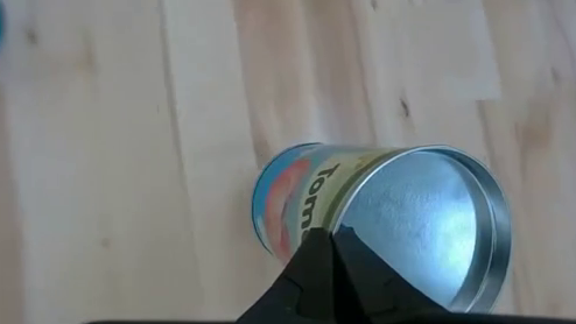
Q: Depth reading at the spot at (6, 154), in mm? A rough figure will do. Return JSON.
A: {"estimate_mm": 216}
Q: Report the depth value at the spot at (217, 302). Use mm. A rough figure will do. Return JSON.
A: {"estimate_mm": 219}
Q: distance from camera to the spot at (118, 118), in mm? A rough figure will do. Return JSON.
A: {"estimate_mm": 227}
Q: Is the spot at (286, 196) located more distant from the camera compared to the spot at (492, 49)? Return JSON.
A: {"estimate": false}
